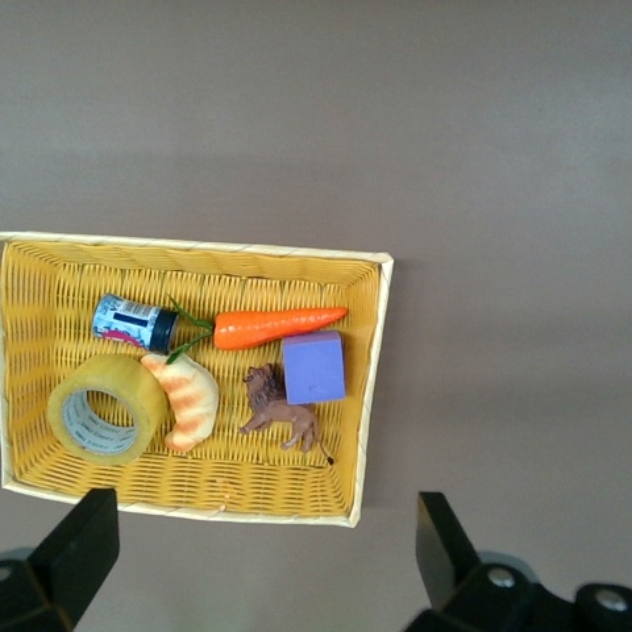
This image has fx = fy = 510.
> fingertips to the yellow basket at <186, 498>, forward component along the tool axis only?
37.2cm
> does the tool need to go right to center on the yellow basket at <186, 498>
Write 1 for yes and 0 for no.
0
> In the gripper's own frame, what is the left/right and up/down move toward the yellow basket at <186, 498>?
11.6cm to the left, 18.1cm down
